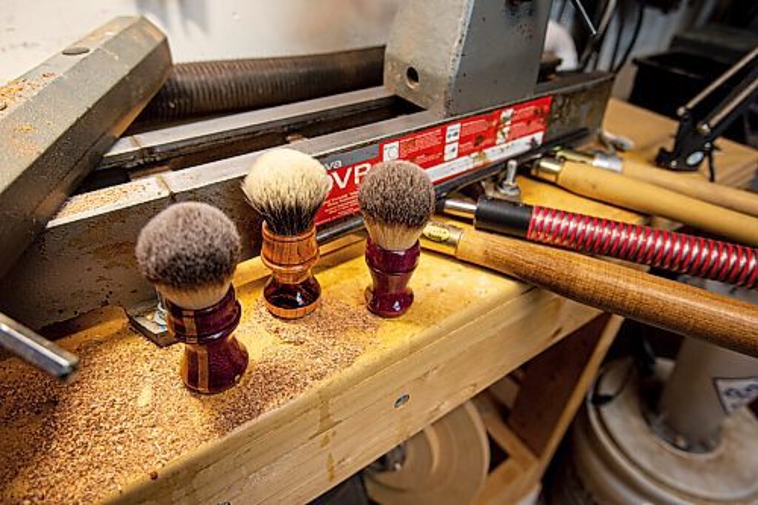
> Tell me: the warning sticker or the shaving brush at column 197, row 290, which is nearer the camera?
the shaving brush
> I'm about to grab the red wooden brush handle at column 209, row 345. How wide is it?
3.3 centimeters
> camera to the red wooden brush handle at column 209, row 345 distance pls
43.5 centimeters
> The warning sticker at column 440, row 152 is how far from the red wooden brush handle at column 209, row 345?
27.5 centimeters
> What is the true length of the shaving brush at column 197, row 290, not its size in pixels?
10.9 centimeters
